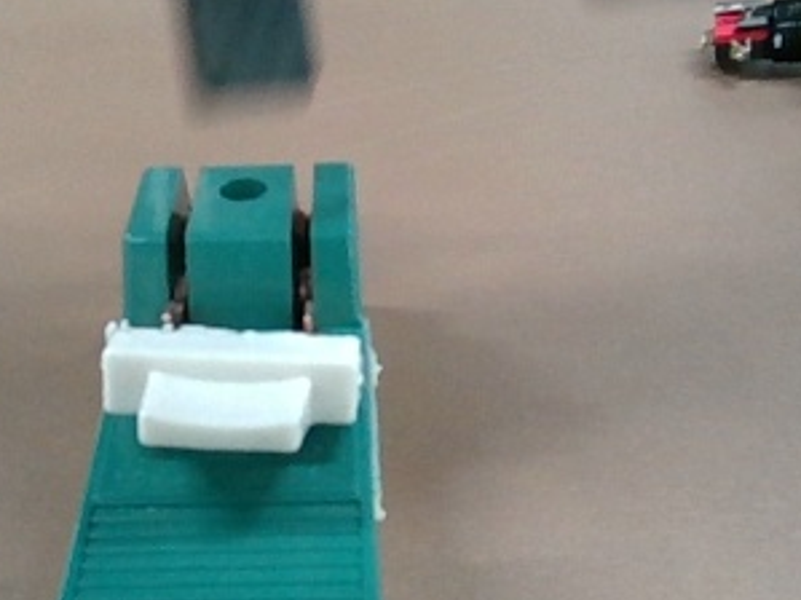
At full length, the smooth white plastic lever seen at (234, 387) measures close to 4 centimetres.
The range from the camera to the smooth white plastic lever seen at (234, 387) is 16 centimetres.
